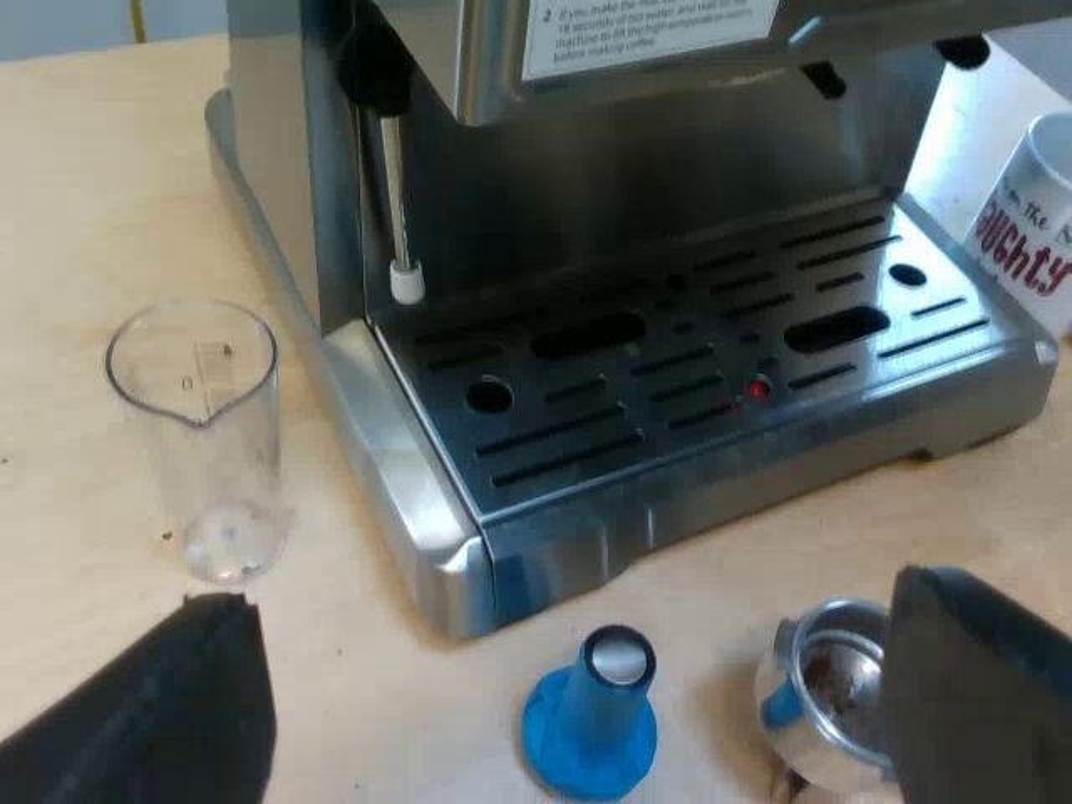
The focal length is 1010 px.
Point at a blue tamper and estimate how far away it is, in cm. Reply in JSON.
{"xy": [595, 717], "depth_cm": 33.7}
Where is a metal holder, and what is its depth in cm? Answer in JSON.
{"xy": [833, 690], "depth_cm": 35.9}
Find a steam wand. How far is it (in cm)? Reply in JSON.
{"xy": [397, 201], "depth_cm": 36.5}
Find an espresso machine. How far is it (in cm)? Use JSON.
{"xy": [669, 216], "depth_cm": 46.7}
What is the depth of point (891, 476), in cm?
48.4
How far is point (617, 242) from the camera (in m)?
0.463
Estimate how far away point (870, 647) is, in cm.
36.8
